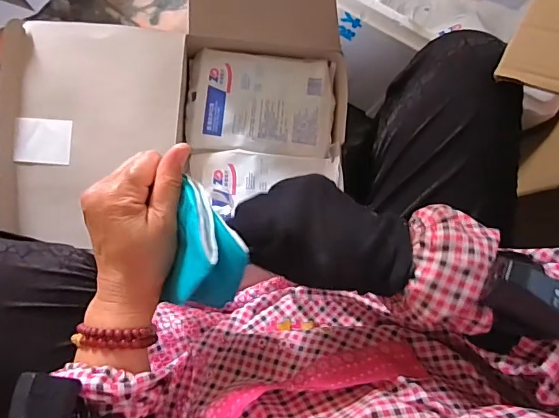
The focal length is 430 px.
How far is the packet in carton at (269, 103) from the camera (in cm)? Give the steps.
Endpoints: (186, 103), (335, 103)
Real size ≈ 18.6 cm
Size in the image = 335 − 186 = 149 px
Distance from the camera = focal length × real size / size in the image = 430 × 18.6 / 149 = 53.7 cm
